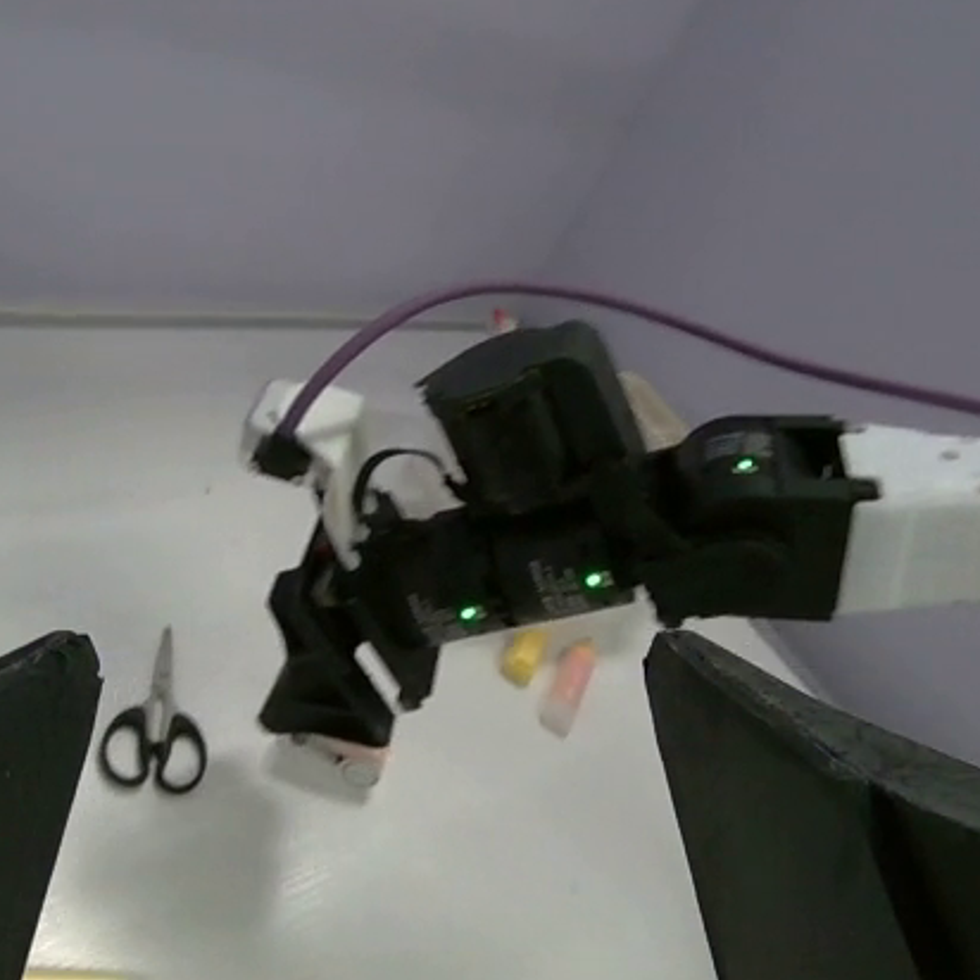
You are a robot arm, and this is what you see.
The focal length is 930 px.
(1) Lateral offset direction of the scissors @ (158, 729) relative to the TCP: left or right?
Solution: Left.
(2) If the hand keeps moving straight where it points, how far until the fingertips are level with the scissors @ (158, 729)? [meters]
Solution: 0.169 meters.
